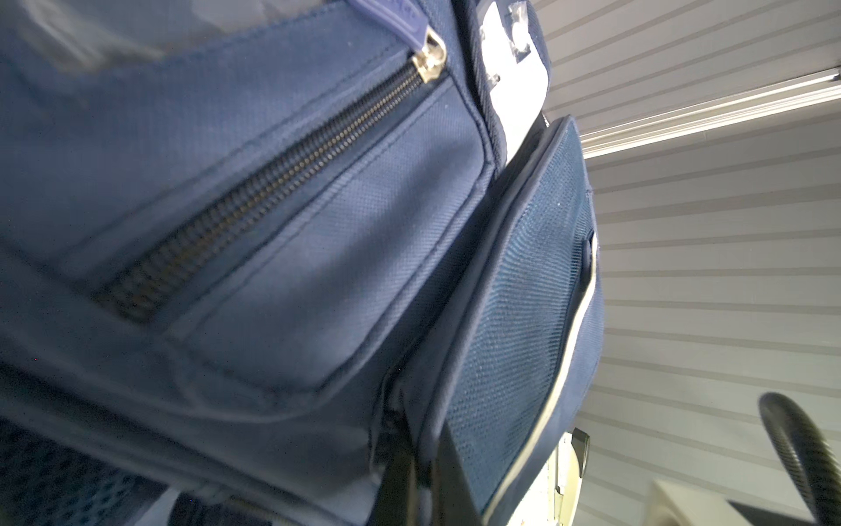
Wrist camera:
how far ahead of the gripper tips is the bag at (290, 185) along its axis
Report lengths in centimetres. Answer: 0.6
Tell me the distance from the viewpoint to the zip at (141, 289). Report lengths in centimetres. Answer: 5.3
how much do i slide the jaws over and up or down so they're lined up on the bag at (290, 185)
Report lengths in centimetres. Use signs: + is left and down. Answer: +2.9, -7.2
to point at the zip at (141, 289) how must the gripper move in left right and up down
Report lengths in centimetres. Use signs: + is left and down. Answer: +5.0, -6.0
